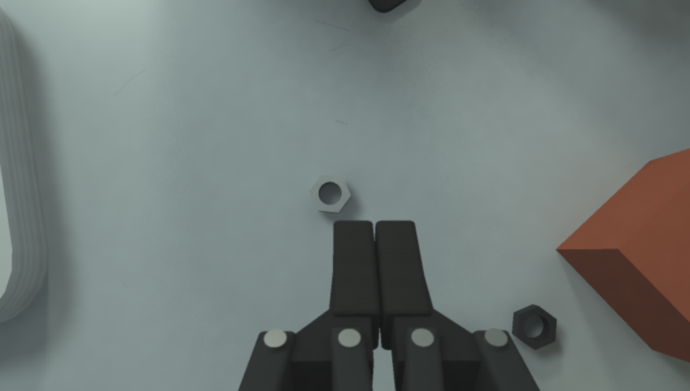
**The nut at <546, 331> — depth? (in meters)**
About 0.183 meters.

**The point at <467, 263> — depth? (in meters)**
About 0.190 meters.

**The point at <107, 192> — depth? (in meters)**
About 0.198 meters.

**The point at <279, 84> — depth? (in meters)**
About 0.200 meters.

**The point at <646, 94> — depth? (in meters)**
About 0.194 meters.

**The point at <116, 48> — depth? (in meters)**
About 0.203 meters.

